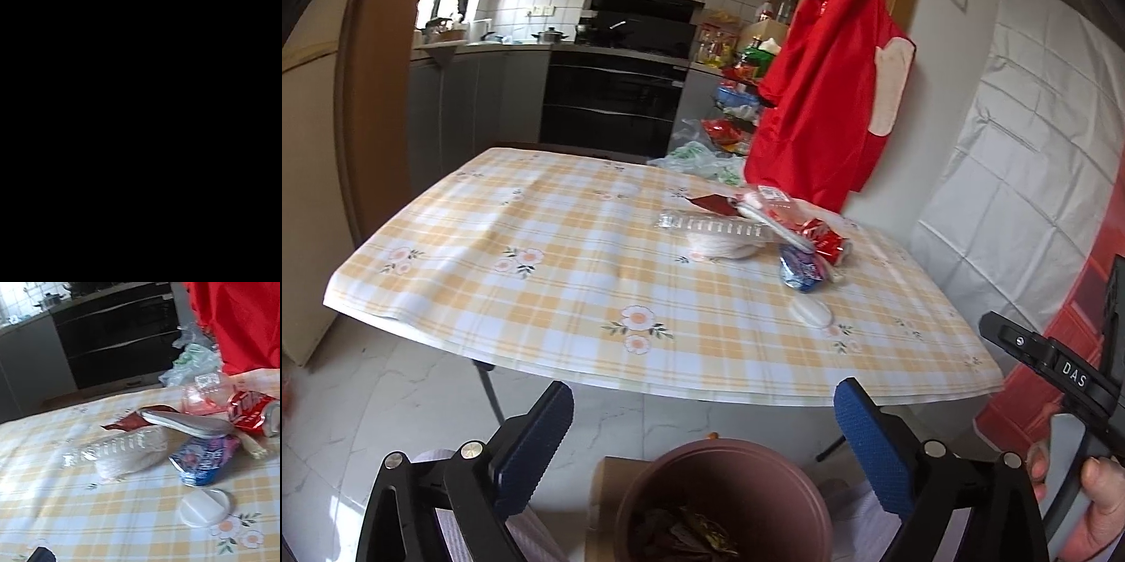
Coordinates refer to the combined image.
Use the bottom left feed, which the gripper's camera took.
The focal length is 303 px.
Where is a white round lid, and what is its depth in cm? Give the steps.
Position in the image: (207, 507)
Edges: (178, 508), (234, 508)
Apparent size = 234 − 178 = 56 px
True size ≈ 7.3 cm
Depth = focal length × true size / apparent size = 303 × 7.3 / 56 = 39.5 cm
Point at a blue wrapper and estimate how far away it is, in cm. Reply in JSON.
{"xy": [203, 456], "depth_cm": 45.2}
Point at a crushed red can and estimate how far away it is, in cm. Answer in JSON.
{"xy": [256, 410], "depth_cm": 51.3}
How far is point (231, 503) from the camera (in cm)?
39.2
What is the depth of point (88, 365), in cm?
216.9
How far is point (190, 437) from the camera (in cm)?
49.9
